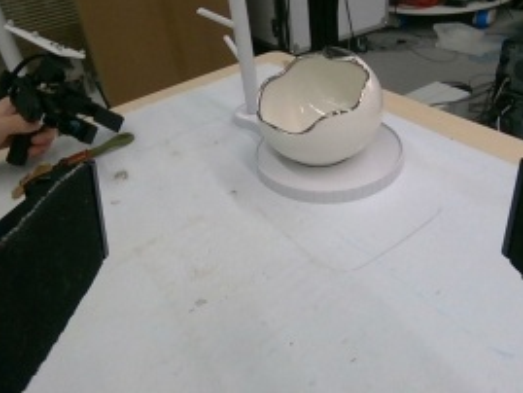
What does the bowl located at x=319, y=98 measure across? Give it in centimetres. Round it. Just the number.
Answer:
13
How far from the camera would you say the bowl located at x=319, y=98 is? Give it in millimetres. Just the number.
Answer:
488
